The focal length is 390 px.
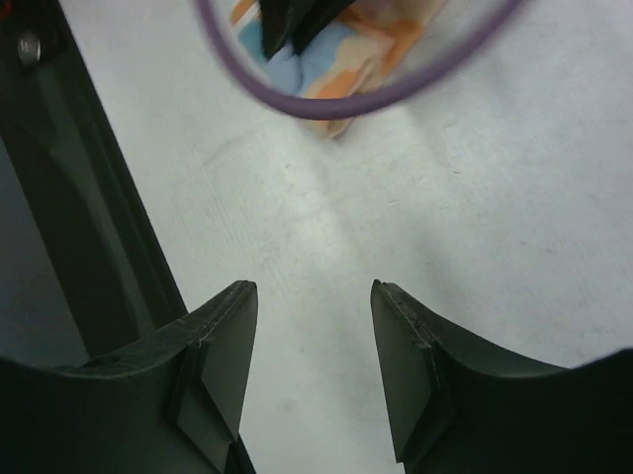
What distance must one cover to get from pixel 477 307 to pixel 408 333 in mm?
227

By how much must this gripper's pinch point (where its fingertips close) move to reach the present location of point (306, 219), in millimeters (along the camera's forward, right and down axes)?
(180, -4, -32)

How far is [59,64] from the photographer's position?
1.288 feet

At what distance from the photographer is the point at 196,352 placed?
0.08m

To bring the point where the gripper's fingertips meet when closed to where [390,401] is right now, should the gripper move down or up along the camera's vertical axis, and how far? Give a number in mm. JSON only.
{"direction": "down", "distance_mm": 32}

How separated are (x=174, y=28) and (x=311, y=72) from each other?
0.523ft

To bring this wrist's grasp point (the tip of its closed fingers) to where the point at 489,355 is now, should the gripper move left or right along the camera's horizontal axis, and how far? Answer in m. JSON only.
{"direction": "right", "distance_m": 0.037}

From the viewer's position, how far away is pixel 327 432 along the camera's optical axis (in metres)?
0.34

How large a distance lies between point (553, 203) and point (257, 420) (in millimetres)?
304

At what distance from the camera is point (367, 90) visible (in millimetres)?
303

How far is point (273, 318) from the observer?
1.127 feet

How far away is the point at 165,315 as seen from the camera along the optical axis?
0.38 metres

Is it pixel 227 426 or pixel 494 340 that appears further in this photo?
pixel 494 340

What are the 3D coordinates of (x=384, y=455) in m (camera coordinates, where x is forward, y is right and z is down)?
(0.322, 0.058, 0.184)

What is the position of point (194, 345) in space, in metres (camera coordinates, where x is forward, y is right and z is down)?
(0.084, -0.026, 0.024)

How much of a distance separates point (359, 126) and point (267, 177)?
3.48 inches

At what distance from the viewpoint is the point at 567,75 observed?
26.6 centimetres

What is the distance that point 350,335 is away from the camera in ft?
1.06

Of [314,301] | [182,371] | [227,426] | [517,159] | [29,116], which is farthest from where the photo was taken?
[29,116]

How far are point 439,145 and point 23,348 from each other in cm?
48.9

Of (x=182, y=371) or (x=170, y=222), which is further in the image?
(x=170, y=222)

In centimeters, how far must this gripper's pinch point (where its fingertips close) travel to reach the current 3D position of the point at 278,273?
19.3

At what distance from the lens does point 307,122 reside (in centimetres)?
32.3

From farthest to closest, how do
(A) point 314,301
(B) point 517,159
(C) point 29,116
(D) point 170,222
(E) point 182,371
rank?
(C) point 29,116 → (D) point 170,222 → (A) point 314,301 → (B) point 517,159 → (E) point 182,371

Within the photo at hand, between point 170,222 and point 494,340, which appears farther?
point 170,222

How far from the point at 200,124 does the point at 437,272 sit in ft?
0.79

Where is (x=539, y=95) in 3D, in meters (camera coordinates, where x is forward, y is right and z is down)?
(0.272, 0.159, -0.099)
